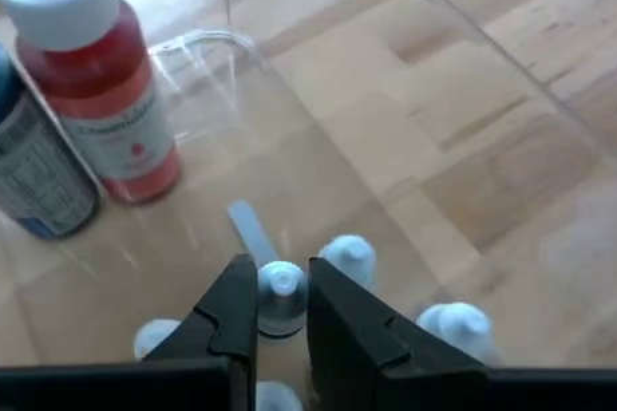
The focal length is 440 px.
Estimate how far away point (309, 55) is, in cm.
22.1
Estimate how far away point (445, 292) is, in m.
0.167
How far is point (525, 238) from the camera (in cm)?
17.7
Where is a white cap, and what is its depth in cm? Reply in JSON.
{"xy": [63, 12], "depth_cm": 10.2}
